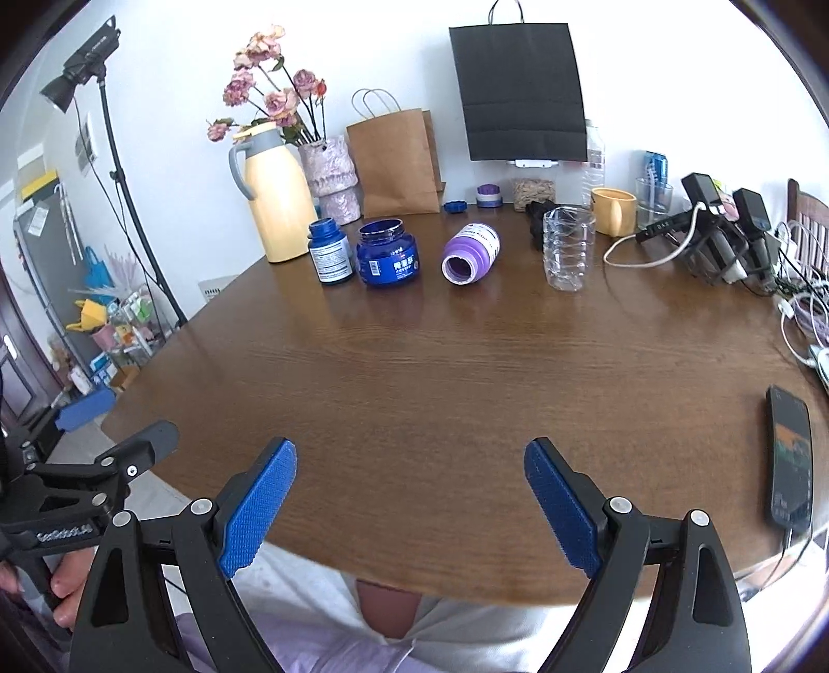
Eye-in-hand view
Operator: right or left: where does the blue bottle at (330, 250) have to go to get to the purple bottle at (470, 254)? Format: JSON
Robot: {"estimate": "right"}
Operator: Does the purple bottle at (470, 254) come in wider than 1 inch? Format: JSON
Robot: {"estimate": true}
Operator: Which 3D move takes the purple bottle at (470, 254) to the blue jar at (388, 252), stated as camera left/right, up/down and forward/back distances? Measure in inches. Round it. Positive means right and down and forward. Format: JSON
Robot: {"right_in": -4, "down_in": 0, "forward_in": 1}
